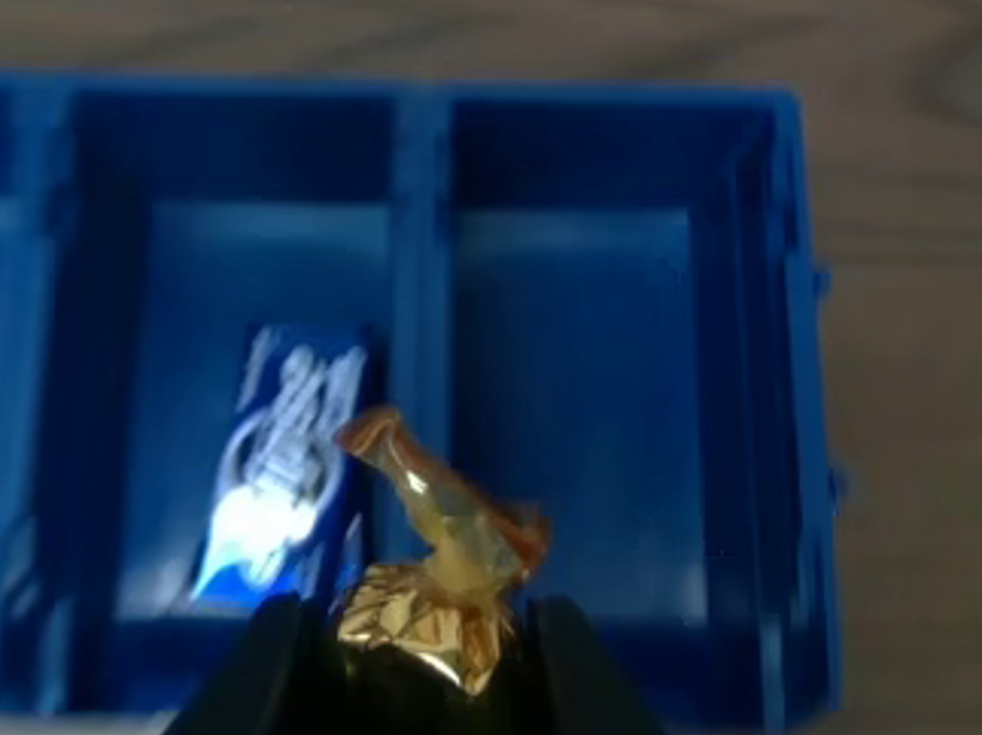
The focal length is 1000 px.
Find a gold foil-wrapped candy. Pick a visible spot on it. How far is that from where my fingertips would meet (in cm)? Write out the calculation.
Where the fingertips would meet: pixel (441, 601), depth ≈ 9.9 cm
Gold foil-wrapped candy: pixel (421, 651), depth ≈ 8.3 cm
Forward = object depth - fingertip depth = 8.3 - 9.9 = -1.6 cm
Right of the fingertips ≈ -0.2 cm
Down from the fingertips ≈ -0.1 cm
Distance = sqrt(forward^2 + right^2 + down^2) = sqrt((-1.6)^2 + (-0.2)^2 + (-0.1)^2) = 1.6 cm
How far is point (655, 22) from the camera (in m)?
0.36
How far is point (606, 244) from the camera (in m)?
0.33
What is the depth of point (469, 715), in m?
0.08
